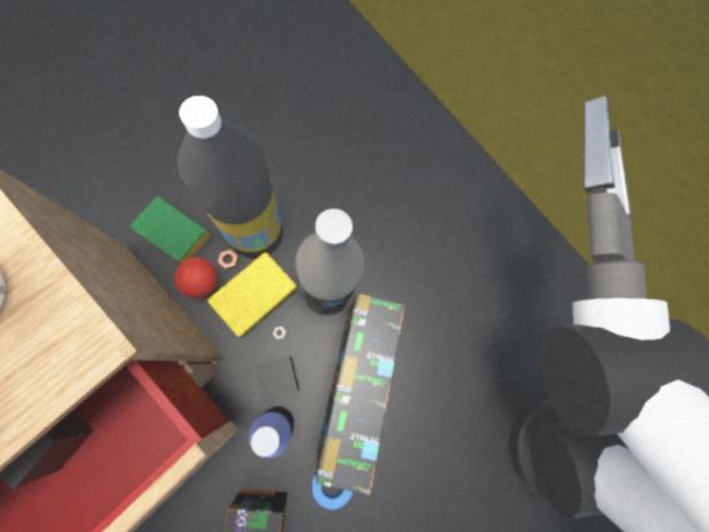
* **estimated depth of the surface at (675, 450):** 12.3 inches
* **camera depth of the box at (359, 394):** 17.0 inches
* **the bottle at (272, 432) distance to camera:** 17.1 inches
